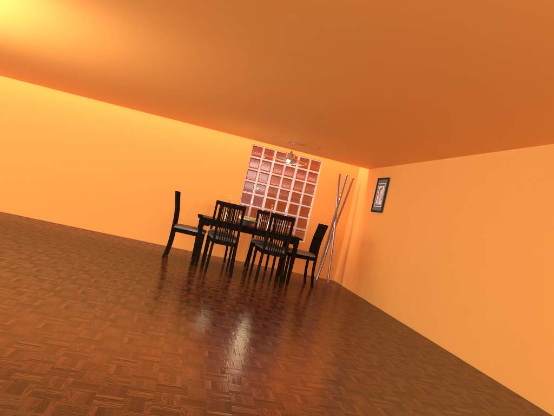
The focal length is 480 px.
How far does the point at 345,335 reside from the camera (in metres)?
3.74

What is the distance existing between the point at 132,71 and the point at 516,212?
10.8ft

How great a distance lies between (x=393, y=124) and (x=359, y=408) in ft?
7.71

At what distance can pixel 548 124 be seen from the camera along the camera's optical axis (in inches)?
117

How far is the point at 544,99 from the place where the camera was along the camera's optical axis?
8.38 feet

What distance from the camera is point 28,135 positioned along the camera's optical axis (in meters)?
6.49

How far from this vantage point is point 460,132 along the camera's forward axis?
365 cm

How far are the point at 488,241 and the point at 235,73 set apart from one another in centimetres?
237

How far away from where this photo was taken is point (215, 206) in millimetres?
6946

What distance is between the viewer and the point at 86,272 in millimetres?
3892

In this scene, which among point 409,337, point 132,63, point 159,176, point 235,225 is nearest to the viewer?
point 132,63

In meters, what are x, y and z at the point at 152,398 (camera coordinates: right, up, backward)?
(-0.48, -0.74, -1.86)

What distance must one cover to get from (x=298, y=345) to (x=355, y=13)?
205cm

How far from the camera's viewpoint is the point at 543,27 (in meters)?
1.81

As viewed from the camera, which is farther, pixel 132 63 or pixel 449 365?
pixel 132 63

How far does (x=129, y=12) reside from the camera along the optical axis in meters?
2.66

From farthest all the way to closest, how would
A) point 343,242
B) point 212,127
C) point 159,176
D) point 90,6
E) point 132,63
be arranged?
point 343,242 → point 159,176 → point 212,127 → point 132,63 → point 90,6

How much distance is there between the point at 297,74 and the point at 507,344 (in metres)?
2.36

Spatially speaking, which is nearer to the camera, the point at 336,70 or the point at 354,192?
the point at 336,70

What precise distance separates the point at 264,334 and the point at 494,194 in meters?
2.19

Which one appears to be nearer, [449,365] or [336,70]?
[336,70]

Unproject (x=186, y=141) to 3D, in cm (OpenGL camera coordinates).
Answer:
(-129, 95, -685)

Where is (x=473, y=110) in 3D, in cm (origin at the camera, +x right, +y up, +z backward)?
(123, 61, -301)
